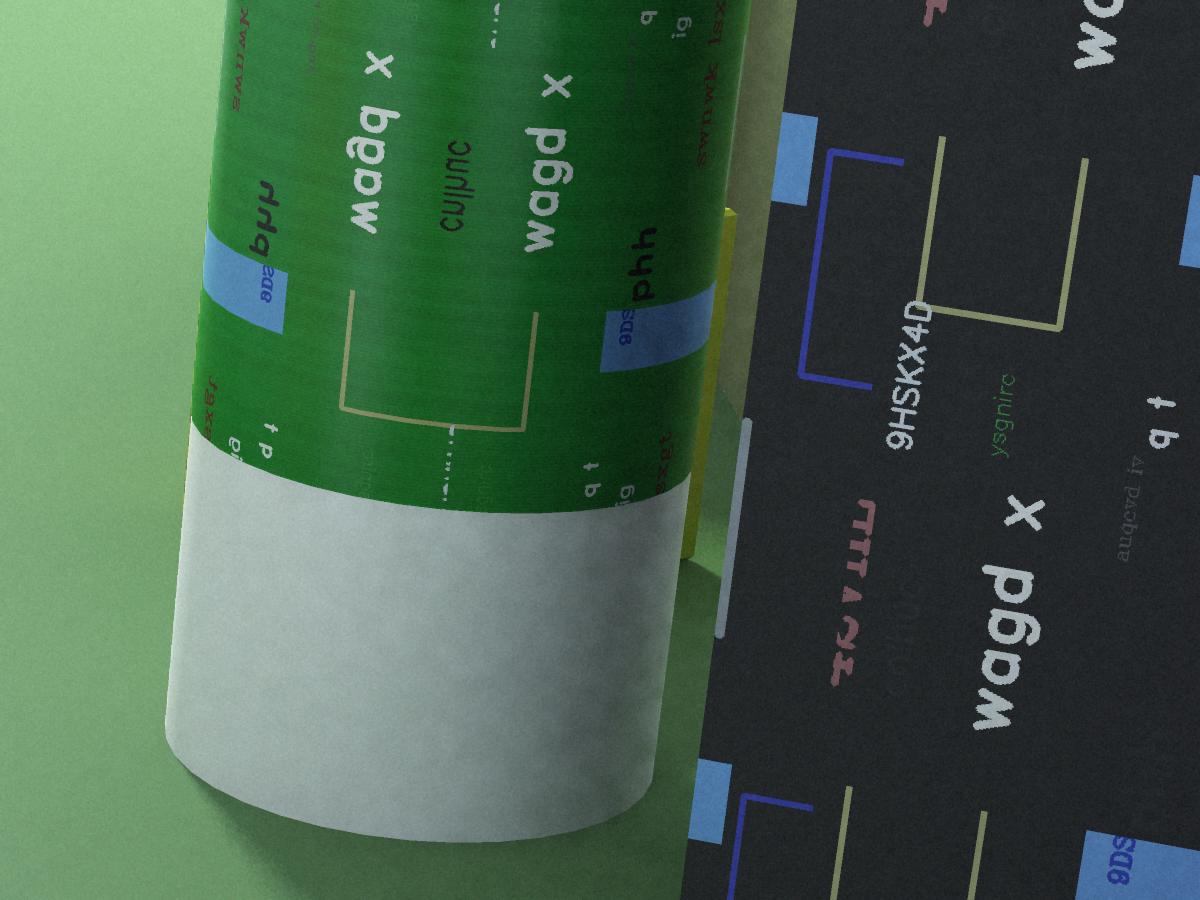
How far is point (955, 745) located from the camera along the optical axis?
361mm

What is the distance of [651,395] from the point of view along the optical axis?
413mm

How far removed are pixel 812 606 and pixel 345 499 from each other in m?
0.069

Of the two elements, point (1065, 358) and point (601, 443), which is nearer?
point (1065, 358)

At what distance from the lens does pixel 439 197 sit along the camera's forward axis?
15.58 inches

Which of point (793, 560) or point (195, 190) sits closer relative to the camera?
point (793, 560)

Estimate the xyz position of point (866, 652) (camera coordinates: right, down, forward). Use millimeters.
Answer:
(26, 20, 360)

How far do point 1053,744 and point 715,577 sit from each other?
0.544 feet

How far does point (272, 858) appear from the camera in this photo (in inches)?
16.05

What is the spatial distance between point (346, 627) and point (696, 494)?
0.400ft

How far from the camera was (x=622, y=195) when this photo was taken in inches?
15.78

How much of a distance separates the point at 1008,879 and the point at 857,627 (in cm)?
3.0

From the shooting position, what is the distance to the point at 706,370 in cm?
51.8

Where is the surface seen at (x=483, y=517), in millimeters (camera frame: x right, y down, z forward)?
(-13, 8, 407)

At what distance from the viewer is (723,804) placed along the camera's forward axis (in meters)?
0.368

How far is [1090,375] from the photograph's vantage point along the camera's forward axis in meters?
0.348

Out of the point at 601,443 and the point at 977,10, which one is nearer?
the point at 977,10

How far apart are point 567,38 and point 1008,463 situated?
0.074m

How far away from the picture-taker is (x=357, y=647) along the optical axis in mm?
411

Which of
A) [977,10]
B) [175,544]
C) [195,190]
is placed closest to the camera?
[977,10]

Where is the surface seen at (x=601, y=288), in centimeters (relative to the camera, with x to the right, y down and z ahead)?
(0.0, -1.8, 40.3)

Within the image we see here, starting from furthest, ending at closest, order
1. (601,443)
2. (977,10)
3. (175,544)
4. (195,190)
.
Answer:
(195,190)
(175,544)
(601,443)
(977,10)

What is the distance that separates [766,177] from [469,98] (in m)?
0.208
